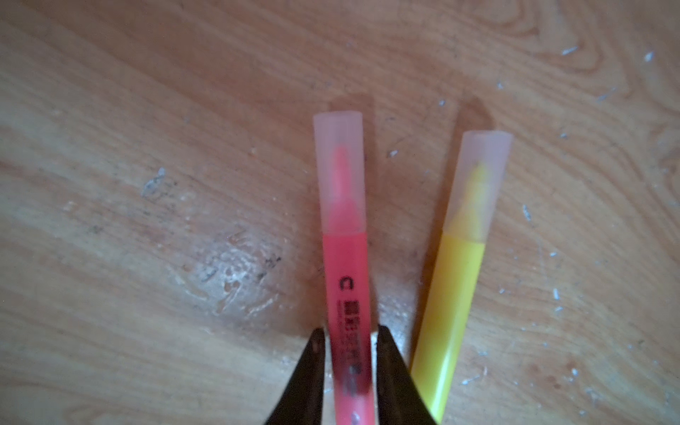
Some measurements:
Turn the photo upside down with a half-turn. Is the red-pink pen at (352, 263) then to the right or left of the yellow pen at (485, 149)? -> Right
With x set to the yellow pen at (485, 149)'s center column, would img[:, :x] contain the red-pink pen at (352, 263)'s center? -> Yes
